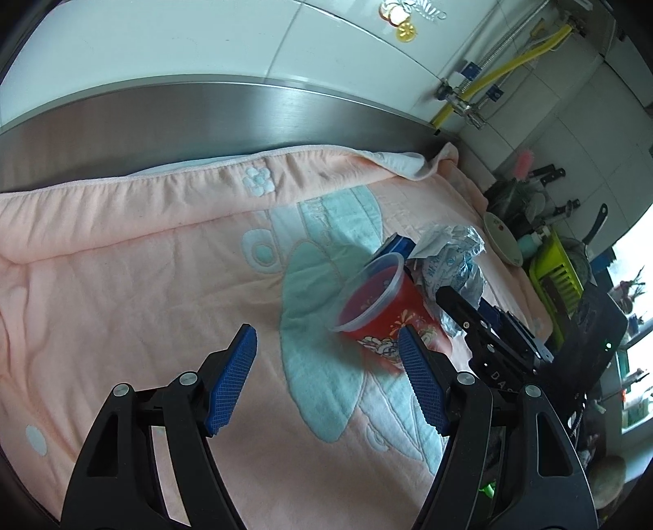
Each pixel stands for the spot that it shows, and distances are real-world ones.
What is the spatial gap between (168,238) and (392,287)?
0.20 metres

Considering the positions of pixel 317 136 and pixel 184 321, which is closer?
pixel 184 321

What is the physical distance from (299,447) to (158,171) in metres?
0.29

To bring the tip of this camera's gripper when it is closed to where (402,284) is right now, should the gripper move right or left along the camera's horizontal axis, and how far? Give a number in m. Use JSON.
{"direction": "right", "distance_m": 0.059}

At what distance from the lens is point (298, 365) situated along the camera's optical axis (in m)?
0.20

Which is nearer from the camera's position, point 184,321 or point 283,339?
point 184,321

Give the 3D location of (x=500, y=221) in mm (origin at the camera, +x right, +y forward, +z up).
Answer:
(530, 637, 129)

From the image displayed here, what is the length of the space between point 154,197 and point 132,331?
126 millimetres

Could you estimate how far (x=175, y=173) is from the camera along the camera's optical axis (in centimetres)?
21.6

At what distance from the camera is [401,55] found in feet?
0.92

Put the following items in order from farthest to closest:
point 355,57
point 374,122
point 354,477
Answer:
point 374,122 > point 355,57 > point 354,477

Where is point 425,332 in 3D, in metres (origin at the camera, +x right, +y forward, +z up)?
(0.085, 0.202, -0.060)

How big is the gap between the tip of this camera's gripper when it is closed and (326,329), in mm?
107

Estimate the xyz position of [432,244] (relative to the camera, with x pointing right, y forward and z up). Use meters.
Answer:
(0.087, 0.199, 0.016)

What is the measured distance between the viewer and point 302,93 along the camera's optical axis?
0.26 meters

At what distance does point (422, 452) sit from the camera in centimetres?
20.1

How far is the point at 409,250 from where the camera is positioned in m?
0.26

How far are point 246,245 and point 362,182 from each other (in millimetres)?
236

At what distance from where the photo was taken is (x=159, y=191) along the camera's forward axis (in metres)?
0.20

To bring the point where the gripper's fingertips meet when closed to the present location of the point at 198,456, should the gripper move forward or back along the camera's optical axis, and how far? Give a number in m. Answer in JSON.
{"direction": "back", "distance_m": 0.088}

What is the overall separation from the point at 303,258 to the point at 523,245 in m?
0.70

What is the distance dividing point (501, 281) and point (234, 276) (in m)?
0.55

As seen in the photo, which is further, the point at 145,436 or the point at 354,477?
the point at 354,477

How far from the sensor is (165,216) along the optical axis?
0.20m

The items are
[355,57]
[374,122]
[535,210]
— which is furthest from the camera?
[535,210]

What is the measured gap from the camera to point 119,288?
0.512ft

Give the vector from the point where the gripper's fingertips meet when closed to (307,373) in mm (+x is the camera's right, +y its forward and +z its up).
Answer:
(-18, 73, -60)
